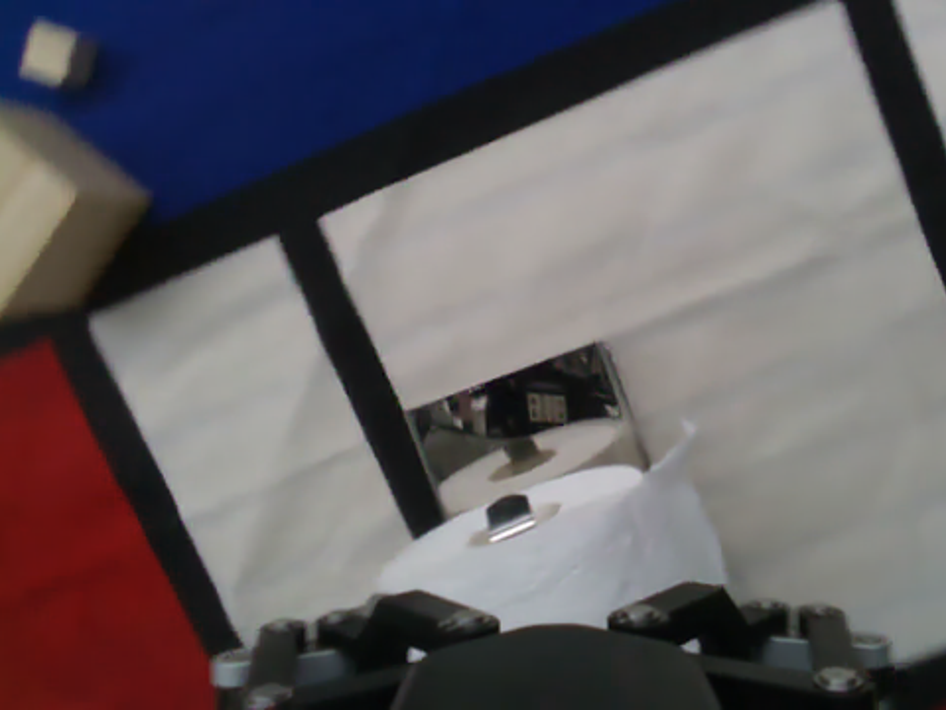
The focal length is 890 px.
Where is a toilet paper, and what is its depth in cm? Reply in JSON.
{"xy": [588, 444], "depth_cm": 40.2}
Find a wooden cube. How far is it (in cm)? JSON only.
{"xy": [40, 206], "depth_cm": 34.8}
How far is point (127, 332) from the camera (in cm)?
41.1
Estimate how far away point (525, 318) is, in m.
0.40
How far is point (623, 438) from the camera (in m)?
0.40
